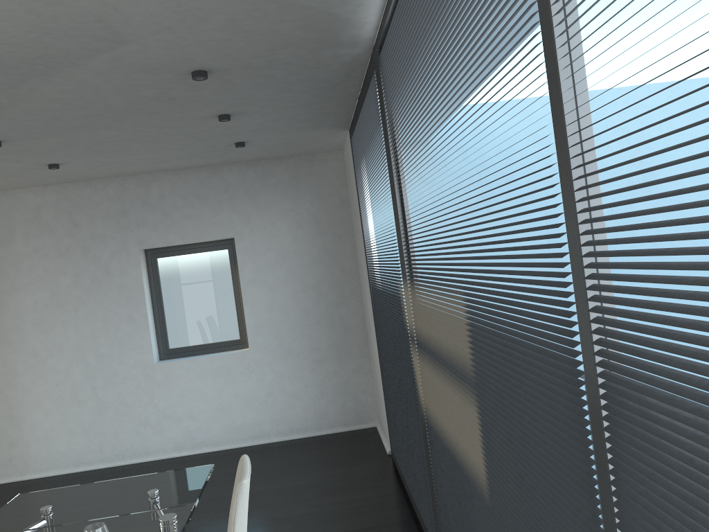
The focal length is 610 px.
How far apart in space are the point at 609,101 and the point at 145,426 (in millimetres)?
5739

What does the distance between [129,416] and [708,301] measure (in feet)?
19.2

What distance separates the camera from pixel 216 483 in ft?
16.2

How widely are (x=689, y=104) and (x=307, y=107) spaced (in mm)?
3590

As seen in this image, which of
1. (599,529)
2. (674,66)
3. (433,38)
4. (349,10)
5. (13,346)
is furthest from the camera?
(13,346)

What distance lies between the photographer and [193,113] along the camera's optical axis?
393 cm

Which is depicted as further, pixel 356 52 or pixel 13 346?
pixel 13 346

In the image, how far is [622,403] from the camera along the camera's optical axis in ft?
3.21

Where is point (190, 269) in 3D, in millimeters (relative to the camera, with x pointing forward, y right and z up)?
(6059, -1623, -31)

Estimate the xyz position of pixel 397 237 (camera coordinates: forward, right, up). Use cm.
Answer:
(316, 22, 15)

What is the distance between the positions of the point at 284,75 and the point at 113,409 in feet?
12.8

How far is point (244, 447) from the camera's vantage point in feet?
19.1

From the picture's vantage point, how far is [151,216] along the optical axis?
5.82 metres

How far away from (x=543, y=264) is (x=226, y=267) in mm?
5122

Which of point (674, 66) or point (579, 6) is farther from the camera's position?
point (579, 6)

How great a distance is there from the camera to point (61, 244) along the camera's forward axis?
5763 mm

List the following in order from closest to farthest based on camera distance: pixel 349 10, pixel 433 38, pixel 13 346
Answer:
pixel 433 38 < pixel 349 10 < pixel 13 346

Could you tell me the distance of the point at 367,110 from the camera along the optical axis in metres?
3.65

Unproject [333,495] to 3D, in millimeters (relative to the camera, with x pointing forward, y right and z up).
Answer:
(4359, -150, -1629)

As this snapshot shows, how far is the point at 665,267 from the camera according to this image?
0.80 meters

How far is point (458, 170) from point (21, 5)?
166cm

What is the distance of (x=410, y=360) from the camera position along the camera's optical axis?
3264 millimetres

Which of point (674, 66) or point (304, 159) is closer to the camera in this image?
point (674, 66)
